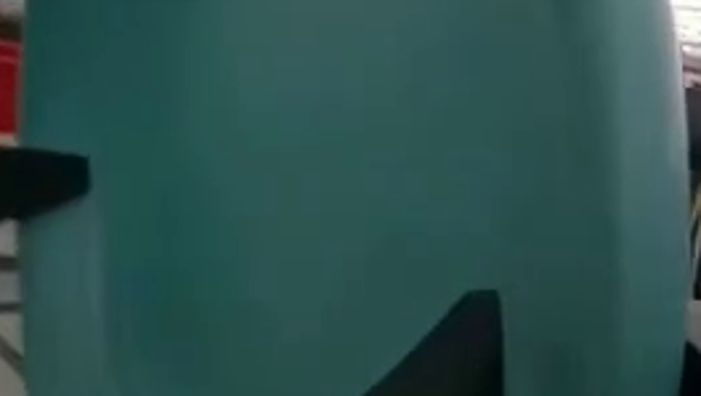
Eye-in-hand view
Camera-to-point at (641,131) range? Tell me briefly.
77 mm.
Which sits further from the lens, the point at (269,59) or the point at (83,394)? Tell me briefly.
I'd go with the point at (83,394).
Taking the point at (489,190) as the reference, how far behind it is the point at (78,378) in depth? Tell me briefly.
By about 127 mm.
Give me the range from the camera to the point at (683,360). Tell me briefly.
Estimated at 82 mm.
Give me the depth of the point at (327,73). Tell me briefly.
It's 182 mm away.
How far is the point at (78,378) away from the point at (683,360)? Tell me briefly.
Looks like 218 mm.
